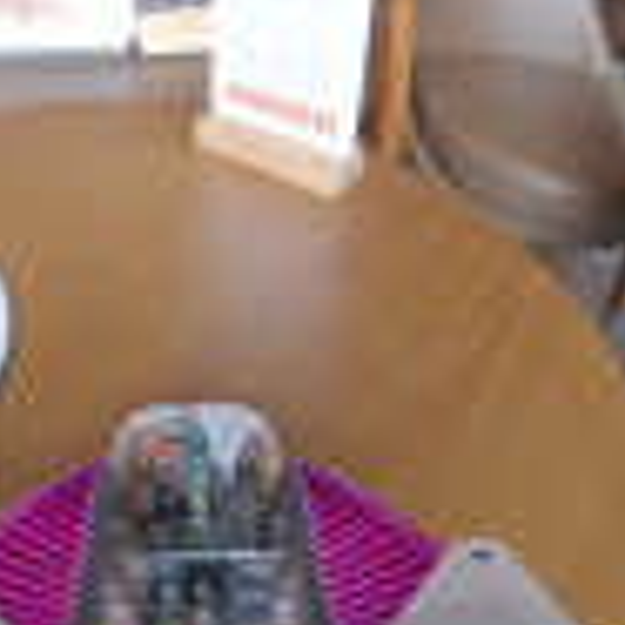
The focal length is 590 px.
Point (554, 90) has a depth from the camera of 32.6 inches.
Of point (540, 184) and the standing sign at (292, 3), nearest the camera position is the standing sign at (292, 3).
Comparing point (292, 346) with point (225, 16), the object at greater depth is point (225, 16).
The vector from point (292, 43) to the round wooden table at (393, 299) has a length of 6.3 inches.
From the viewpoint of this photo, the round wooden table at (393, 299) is 11.7 inches away.
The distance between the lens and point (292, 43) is 12.6 inches.
